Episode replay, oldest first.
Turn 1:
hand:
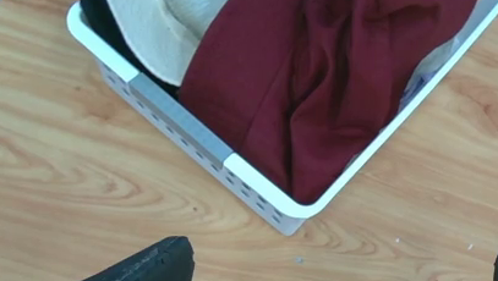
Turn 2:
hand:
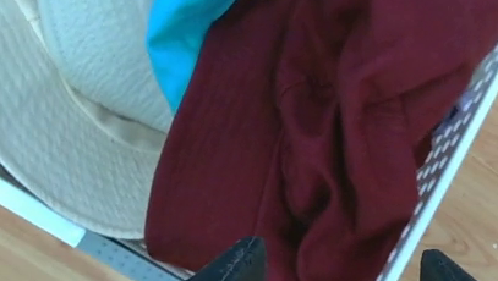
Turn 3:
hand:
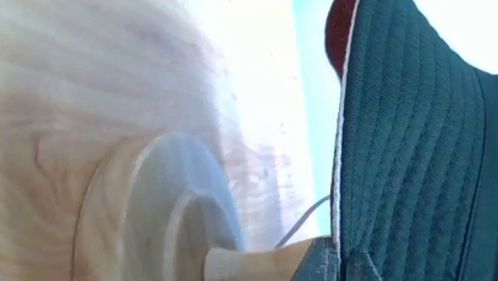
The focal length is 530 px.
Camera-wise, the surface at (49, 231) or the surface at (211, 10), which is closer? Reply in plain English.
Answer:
The surface at (49, 231) is closer to the camera.
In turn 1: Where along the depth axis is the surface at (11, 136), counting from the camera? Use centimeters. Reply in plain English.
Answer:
Depth: 42.2 centimeters.
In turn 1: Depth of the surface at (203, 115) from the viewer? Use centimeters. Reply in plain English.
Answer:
Estimated at 35.3 centimeters.
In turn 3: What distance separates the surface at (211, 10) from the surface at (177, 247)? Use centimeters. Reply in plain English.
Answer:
It comes to 23.7 centimeters.
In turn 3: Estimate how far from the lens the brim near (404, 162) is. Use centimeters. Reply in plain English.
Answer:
I'd estimate 16.3 centimeters.
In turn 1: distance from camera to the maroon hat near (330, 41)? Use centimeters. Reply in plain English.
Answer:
About 32.6 centimeters.
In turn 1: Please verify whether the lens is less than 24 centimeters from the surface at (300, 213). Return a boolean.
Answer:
False
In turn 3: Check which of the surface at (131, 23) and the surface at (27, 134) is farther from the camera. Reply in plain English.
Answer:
I think the surface at (131, 23).
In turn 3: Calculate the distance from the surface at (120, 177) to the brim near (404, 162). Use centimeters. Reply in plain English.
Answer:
Around 12.2 centimeters.
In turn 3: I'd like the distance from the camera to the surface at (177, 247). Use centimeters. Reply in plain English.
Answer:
24.6 centimeters from the camera.
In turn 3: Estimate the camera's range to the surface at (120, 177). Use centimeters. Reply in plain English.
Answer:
Roughly 23.1 centimeters from the viewpoint.
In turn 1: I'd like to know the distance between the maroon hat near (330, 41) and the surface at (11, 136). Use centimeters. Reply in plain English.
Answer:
About 24.7 centimeters apart.
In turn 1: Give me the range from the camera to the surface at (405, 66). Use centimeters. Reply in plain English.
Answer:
Close to 35.8 centimeters.
